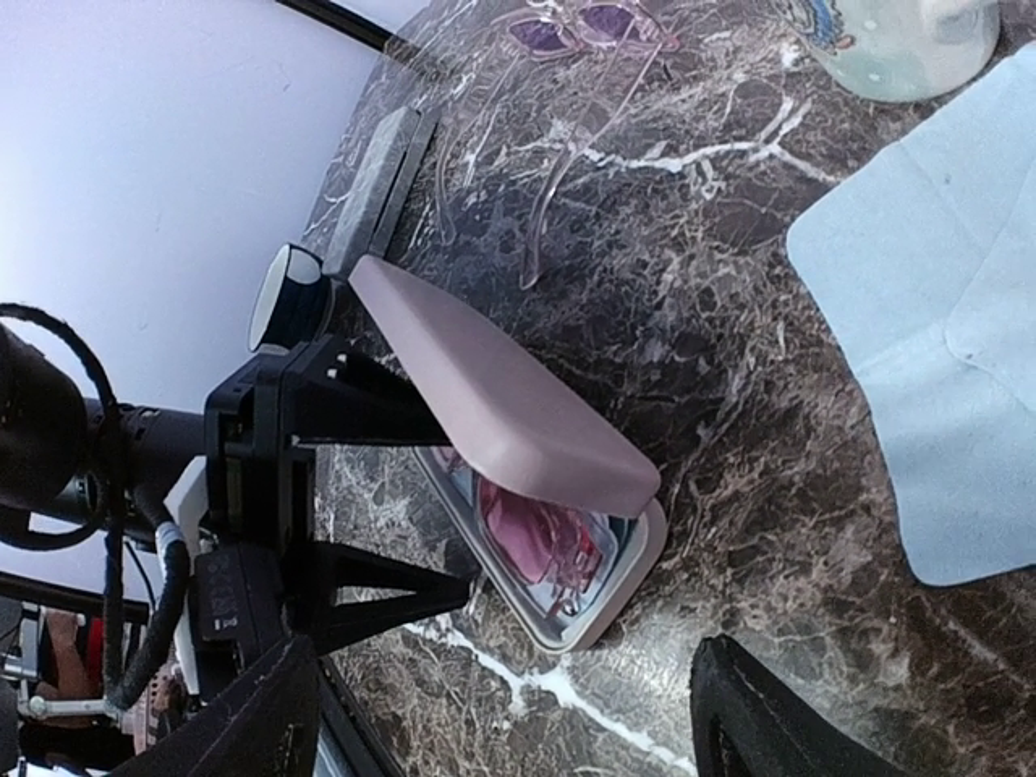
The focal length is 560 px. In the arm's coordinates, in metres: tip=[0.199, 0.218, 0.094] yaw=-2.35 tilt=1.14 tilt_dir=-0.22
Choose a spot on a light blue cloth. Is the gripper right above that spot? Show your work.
Light blue cloth: at (915, 258)
Spot straight below the gripper: (731, 642)
Error right in the picture: about 0.083 m
Error up in the picture: about 0.096 m
Picture right, in the arm's axes = (cos(yaw), sin(yaw)) = (cos(-2.35), sin(-2.35)) = (-0.703, -0.711)
Picture up, in the arm's axes = (-sin(yaw), cos(yaw)) = (0.711, -0.703)
Move = error right * picture right + error up * picture up = 0.083 * (-0.703, -0.711) + 0.096 * (0.711, -0.703) = (0.010, -0.127) m
Target = tip + move = (0.199, 0.218) + (0.010, -0.127) = (0.209, 0.091) m
Distance to move = sqrt(0.010^2 + (-0.127)^2) = 0.127 m
Lined up (within 0.02 m)? 0.127 >= 0.02, so no
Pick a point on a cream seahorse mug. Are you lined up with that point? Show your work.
Cream seahorse mug: at (891, 49)
Spot straight below the gripper: (731, 642)
Error right in the picture: about 0.109 m
Error up in the picture: about 0.146 m
Picture right, in the arm's axes = (cos(yaw), sin(yaw)) = (cos(-2.35), sin(-2.35)) = (-0.703, -0.711)
Picture up, in the arm's axes = (-sin(yaw), cos(yaw)) = (0.711, -0.703)
Move = error right * picture right + error up * picture up = 0.109 * (-0.703, -0.711) + 0.146 * (0.711, -0.703) = (0.027, -0.180) m
Target = tip + move = (0.199, 0.218) + (0.027, -0.180) = (0.226, 0.038) m
Distance to move = sqrt(0.027^2 + (-0.180)^2) = 0.182 m
Lined up (within 0.02 m)? 0.182 >= 0.02, so no
